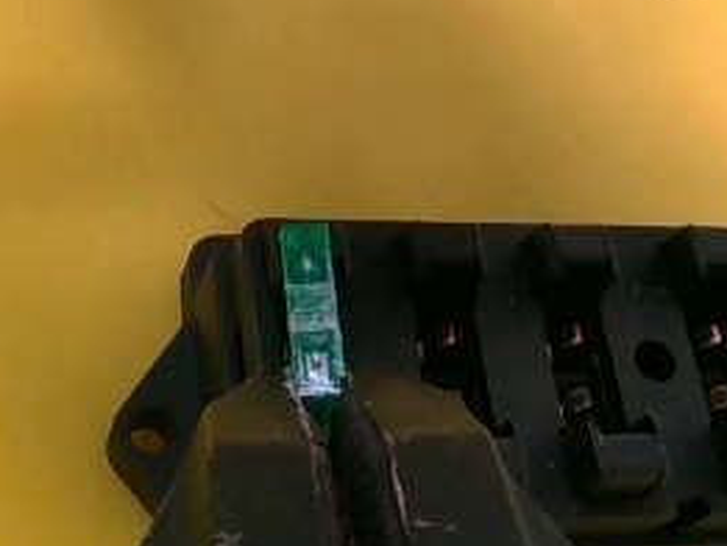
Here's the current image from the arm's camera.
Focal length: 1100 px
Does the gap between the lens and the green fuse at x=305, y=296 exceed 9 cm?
Yes
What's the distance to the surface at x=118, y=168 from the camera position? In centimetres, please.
Looks like 15.0 cm.
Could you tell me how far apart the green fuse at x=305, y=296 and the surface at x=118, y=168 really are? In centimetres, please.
Around 4.9 cm, point to point.
